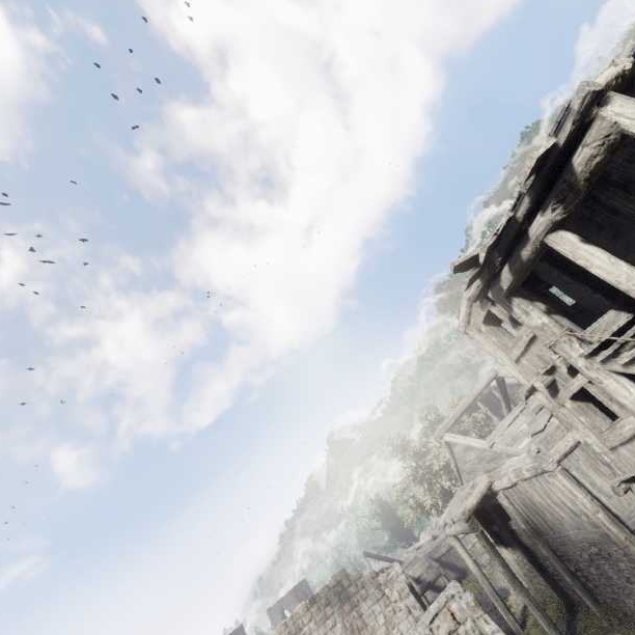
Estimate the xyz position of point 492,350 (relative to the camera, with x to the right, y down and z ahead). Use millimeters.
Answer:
(5368, 1021, 10166)

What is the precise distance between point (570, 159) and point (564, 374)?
5.21 m

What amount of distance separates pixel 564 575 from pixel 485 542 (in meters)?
3.05

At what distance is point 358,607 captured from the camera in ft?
54.7

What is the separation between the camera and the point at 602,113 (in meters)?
5.17

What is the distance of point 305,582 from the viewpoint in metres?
59.3

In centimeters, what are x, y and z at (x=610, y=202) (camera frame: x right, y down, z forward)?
(647, -251, 738)

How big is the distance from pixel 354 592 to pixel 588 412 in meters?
15.6

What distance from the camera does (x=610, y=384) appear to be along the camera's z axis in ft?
23.5

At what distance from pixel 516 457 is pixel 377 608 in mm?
11108

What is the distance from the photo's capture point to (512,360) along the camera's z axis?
972cm

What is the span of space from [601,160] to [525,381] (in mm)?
6173

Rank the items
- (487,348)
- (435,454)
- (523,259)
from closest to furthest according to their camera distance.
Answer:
(523,259) < (487,348) < (435,454)

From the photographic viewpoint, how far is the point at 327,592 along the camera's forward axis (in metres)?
17.1

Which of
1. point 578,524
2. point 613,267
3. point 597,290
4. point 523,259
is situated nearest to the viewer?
point 613,267

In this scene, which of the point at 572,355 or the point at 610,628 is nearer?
the point at 572,355

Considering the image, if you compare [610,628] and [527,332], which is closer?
[527,332]

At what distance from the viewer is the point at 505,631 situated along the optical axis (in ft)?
56.3

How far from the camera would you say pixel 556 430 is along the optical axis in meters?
12.4

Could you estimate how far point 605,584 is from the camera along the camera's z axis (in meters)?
11.9

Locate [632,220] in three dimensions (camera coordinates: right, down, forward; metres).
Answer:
(6.90, -2.11, 7.31)

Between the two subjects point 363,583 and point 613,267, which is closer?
point 613,267

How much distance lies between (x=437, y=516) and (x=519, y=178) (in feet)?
133
